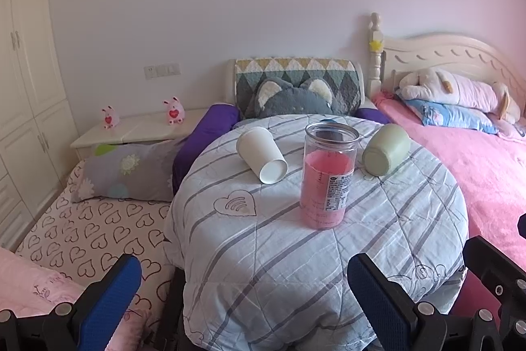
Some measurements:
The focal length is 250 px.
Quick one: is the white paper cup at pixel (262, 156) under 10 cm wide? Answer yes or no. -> yes
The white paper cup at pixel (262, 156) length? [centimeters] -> Estimated 11.3 cm.
